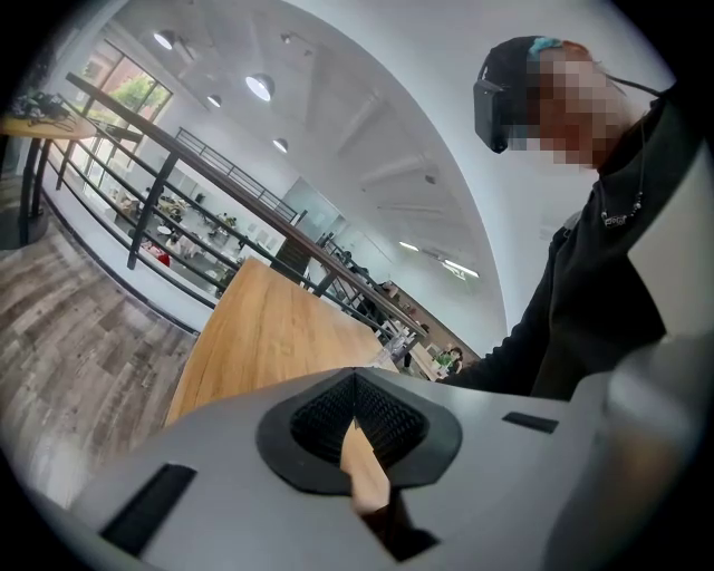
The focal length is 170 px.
**Question:** Which object has the greater depth, the surface at (247, 340) or the surface at (213, 339)?
**Answer:** the surface at (247, 340)

**Question:** Estimate how far from the lens the surface at (238, 148) is. Use mm.
**Answer:** approximately 3429 mm

**Question:** hey which is further back, the surface at (231, 292) or the surface at (204, 352)
**Answer:** the surface at (231, 292)

**Question:** Please tell me the depth of the surface at (209, 383) as seen from the camera. Use mm.
**Answer:** approximately 235 mm

